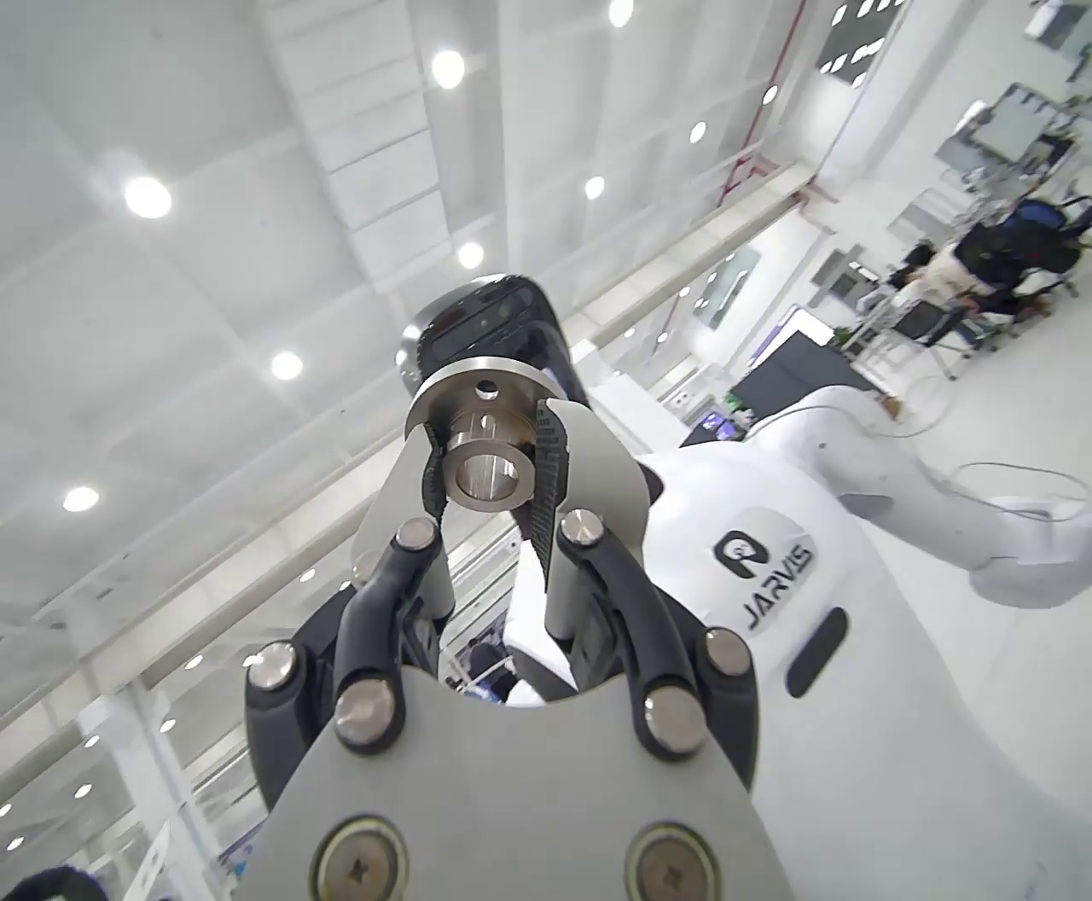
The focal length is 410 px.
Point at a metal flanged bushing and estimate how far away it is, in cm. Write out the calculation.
Pixel: (479, 404)
Endpoints: (410, 408), (527, 445)
Apparent size = sqrt((527 - 410)^2 + (445 - 408)^2) = 123 px
True size: about 3.9 cm
Depth = focal length * true size / apparent size = 410 * 3.9 / 123 = 13.0 cm
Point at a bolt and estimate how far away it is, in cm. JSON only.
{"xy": [582, 526], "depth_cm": 8.8}
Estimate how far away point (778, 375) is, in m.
3.34
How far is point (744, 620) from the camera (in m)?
0.25
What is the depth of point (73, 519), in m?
2.88
